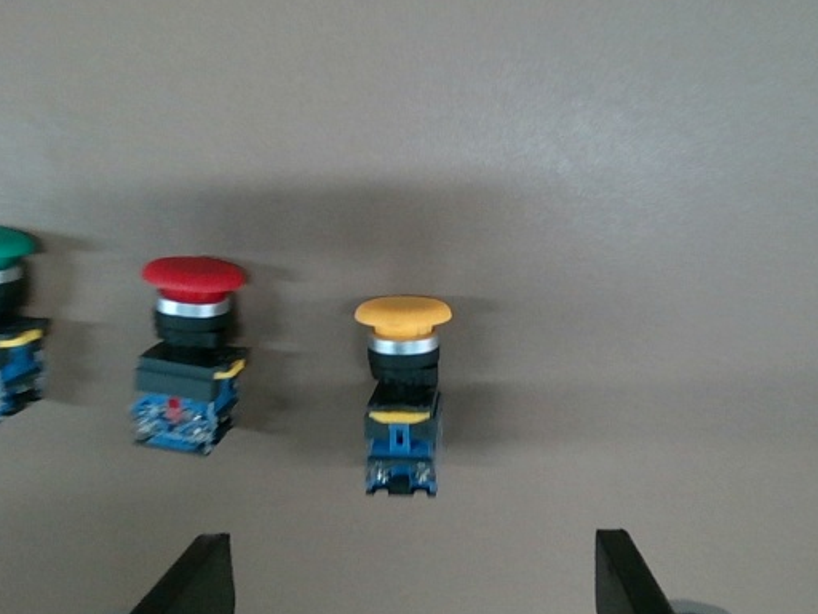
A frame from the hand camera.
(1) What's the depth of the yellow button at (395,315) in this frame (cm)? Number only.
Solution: 24.5
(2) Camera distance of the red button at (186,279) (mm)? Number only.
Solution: 243
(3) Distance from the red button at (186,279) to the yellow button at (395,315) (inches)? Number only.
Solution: 3.3
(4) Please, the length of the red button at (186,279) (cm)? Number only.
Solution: 3.7
